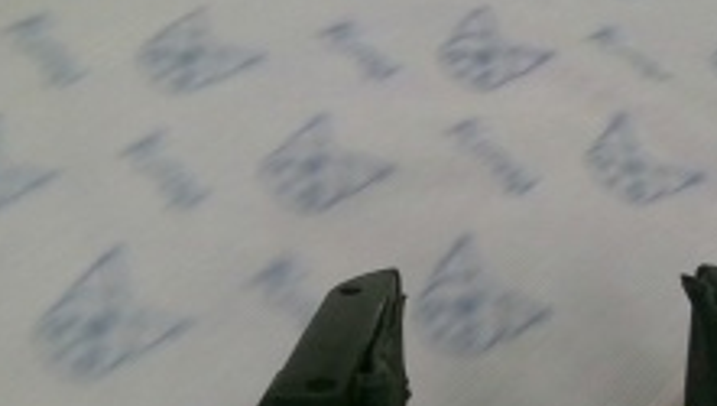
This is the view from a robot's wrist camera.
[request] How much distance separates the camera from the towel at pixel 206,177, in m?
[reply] 0.184 m
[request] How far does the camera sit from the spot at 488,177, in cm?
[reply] 17.8 cm
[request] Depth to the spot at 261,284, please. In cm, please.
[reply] 16.6 cm
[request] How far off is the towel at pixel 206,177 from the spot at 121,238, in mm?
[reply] 24 mm
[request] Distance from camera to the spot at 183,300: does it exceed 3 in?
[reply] yes
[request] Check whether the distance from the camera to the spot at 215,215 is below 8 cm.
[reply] no
